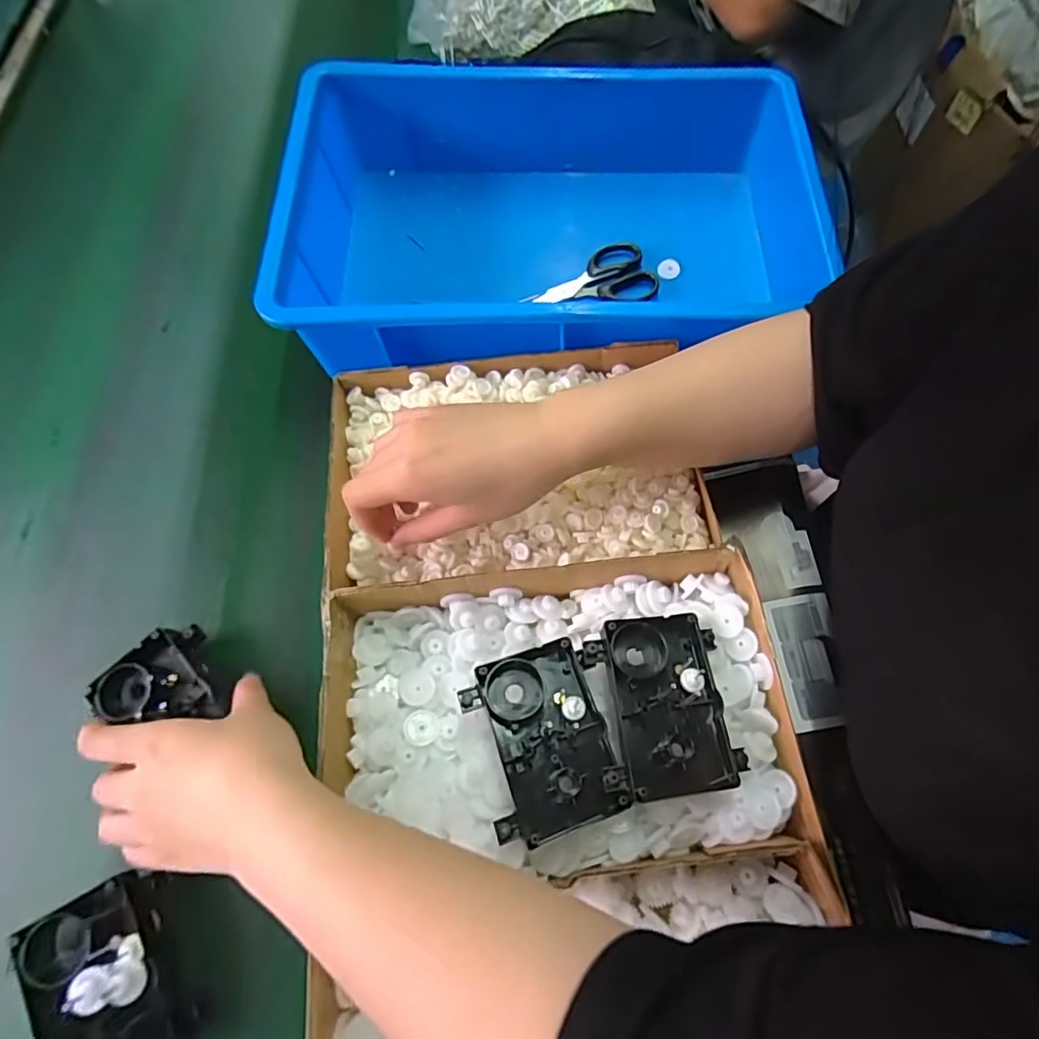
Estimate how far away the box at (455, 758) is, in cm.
35.2
